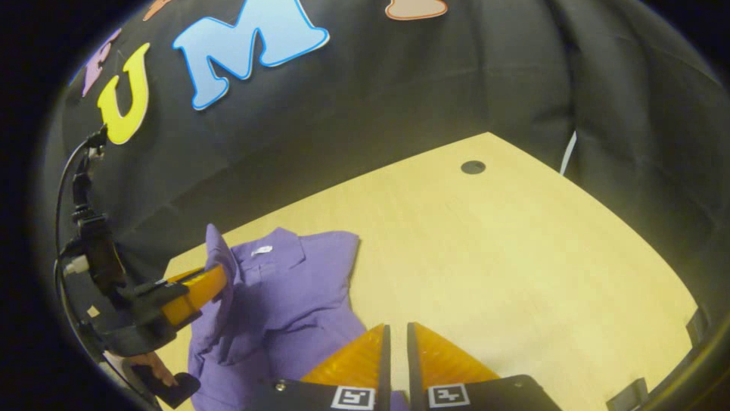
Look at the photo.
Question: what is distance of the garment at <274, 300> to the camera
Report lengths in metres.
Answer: Around 0.361 m.

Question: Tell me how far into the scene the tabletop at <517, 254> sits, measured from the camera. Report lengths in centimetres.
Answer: About 29.3 cm.

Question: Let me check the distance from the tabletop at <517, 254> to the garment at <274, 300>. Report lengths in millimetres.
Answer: I'd say 393 mm.

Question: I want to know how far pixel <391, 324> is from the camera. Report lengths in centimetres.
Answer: Its depth is about 28.6 cm.

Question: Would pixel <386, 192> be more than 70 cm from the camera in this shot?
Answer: no

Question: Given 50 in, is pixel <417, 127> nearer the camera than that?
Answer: yes

